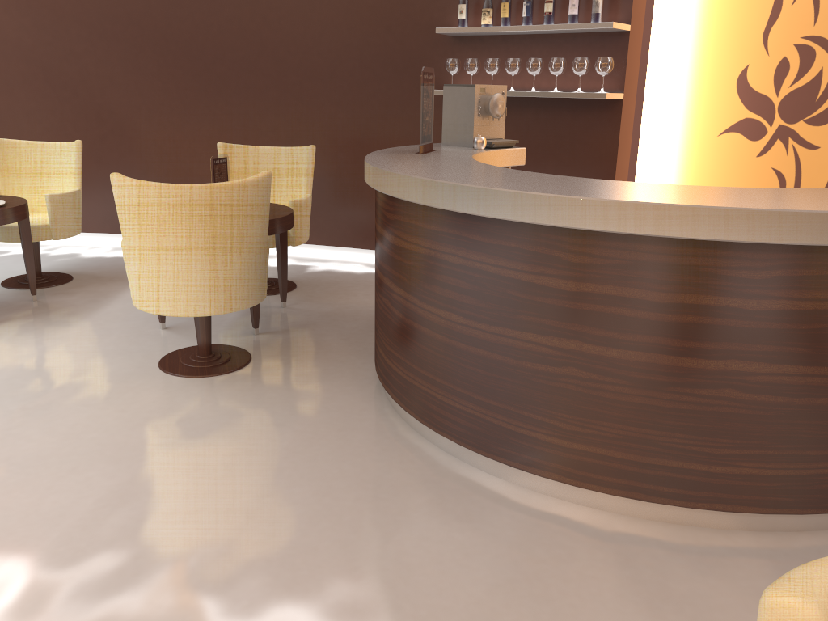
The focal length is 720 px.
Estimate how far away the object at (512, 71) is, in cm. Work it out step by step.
Endpoints: (513, 57), (509, 91)
Real size ≈ 23.8 cm
Apparent size = sqrt((513 - 509)^2 + (91 - 57)^2) = 34 px
Depth = focal length * real size / apparent size = 720 * 23.8 / 34 = 504.0 cm
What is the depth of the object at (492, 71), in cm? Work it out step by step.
Endpoints: (496, 57), (492, 83)
Real size ≈ 18.9 cm
Apparent size = sqrt((496 - 492)^2 + (83 - 57)^2) = 26 px
Depth = focal length * real size / apparent size = 720 * 18.9 / 26 = 523.4 cm
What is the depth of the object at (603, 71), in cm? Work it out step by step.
Endpoints: (603, 56), (603, 92)
Real size ≈ 23.5 cm
Apparent size = 92 - 56 = 36 px
Depth = focal length * real size / apparent size = 720 * 23.5 / 36 = 470.0 cm
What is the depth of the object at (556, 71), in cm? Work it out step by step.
Endpoints: (561, 57), (553, 92)
Real size ≈ 24.4 cm
Apparent size = sqrt((561 - 553)^2 + (92 - 57)^2) = 36 px
Depth = focal length * real size / apparent size = 720 * 24.4 / 36 = 488.0 cm
